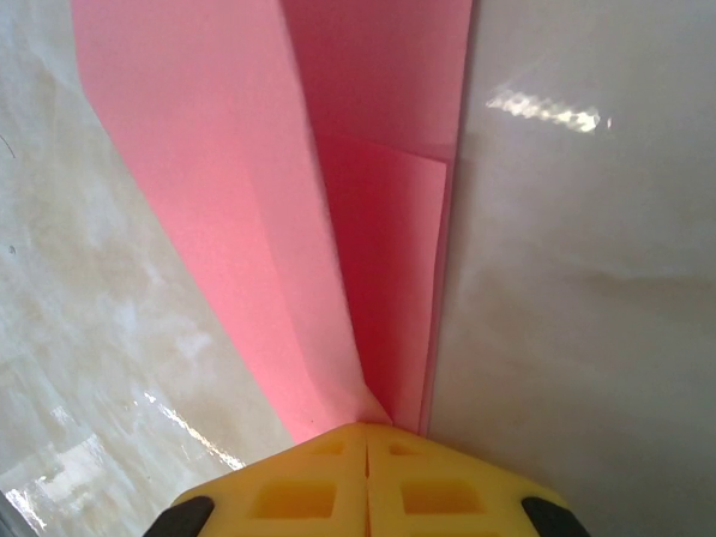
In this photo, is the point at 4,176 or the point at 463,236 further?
the point at 4,176

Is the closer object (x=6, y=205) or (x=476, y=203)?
(x=476, y=203)

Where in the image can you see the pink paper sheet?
(226, 180)

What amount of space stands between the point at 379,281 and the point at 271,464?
1.31 inches

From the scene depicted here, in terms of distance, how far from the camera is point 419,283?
0.074 m

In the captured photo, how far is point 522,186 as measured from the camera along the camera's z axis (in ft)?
0.205

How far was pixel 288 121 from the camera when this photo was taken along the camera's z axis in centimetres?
7.9

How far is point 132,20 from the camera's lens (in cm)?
9.6

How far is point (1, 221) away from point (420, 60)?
0.546 feet

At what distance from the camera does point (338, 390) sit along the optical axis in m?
0.090

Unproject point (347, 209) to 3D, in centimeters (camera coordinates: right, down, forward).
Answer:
(-0.2, -1.0, 7.8)

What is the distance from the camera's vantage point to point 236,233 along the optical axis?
95 millimetres

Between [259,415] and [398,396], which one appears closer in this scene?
[398,396]

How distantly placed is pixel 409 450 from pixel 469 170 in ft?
0.151

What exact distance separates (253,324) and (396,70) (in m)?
0.059

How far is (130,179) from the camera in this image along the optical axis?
0.372ft

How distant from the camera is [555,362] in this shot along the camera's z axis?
6.6 centimetres

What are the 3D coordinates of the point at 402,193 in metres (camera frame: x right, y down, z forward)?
(0.007, -0.011, 0.071)
